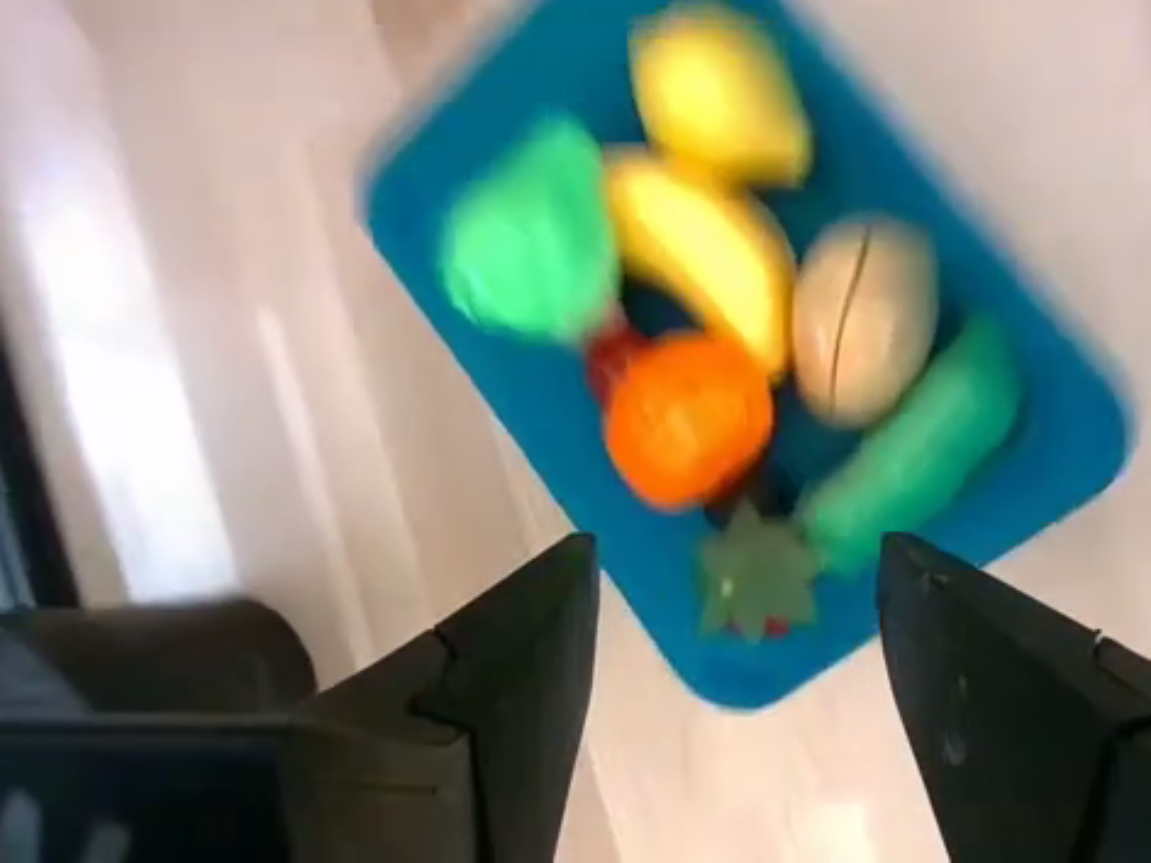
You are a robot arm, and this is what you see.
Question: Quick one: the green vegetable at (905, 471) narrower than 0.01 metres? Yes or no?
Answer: No

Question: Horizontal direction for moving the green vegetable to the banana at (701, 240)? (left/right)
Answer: left

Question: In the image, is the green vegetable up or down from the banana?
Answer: down

